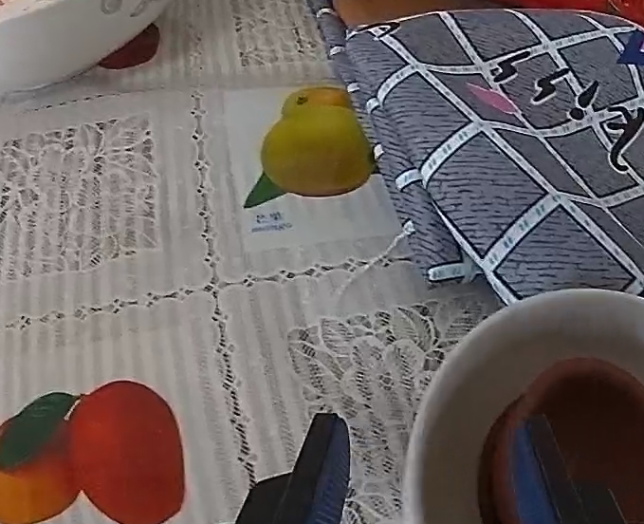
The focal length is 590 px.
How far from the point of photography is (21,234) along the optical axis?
0.236 meters

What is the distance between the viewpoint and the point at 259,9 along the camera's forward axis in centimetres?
33.8

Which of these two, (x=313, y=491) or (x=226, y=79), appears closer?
(x=313, y=491)

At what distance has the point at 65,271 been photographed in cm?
22.6

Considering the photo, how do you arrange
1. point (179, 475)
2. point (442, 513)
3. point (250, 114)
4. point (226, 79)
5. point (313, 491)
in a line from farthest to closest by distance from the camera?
1. point (226, 79)
2. point (250, 114)
3. point (179, 475)
4. point (442, 513)
5. point (313, 491)

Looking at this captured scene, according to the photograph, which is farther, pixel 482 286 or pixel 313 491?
pixel 482 286

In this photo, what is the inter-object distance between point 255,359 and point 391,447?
0.189ft

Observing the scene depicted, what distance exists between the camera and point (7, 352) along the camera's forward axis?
205mm

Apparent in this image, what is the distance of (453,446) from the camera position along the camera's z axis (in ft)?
0.479

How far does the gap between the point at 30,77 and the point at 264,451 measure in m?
0.213

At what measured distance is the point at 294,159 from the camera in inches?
10.41

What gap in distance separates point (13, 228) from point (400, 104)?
0.580 ft

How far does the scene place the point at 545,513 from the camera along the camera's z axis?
0.265 feet

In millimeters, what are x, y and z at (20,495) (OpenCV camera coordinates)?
(-110, 79, 175)

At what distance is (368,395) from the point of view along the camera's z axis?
204 millimetres

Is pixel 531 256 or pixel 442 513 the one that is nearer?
pixel 442 513

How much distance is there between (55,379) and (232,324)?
0.072 metres

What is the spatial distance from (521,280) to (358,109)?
12.6cm

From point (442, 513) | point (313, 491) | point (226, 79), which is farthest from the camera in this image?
point (226, 79)

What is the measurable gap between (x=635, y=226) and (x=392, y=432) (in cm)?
12.8

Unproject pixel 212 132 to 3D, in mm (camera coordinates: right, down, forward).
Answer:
(-52, -60, 268)

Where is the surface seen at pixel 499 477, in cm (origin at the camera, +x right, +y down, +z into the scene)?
(4.6, 5.8, 14.4)

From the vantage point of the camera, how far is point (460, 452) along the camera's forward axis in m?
0.147
